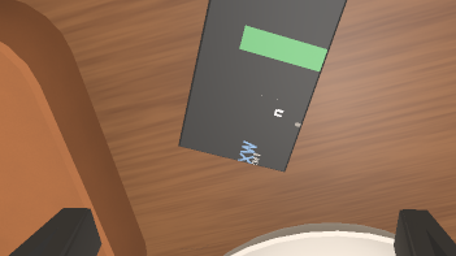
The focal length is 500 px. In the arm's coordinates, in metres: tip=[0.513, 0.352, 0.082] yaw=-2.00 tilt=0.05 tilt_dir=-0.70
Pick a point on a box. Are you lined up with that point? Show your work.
Box: at (260, 56)
Spot straight below the gripper: (265, 52)
Offset right in the image ≈ -0.002 m
Offset up in the image ≈ -0.002 m
Image right, in the arm's axes = (cos(yaw), sin(yaw)) = (cos(-2.00), sin(-2.00)) = (-0.416, -0.909)
Image up, in the arm's axes = (-sin(yaw), cos(yaw)) = (0.909, -0.416)
Move = offset right × image right + offset up × image up = -0.002 × (-0.416, -0.909) + (-0.002) × (0.909, -0.416) = (-0.001, 0.003) m
New position = tip + move = (0.513, 0.352) + (-0.001, 0.003) = (0.512, 0.355) m
Distance to move = √((-0.001)² + 0.003²) = 0.003 m
Lined up (within 0.02 m)? 0.003 < 0.02, so yes
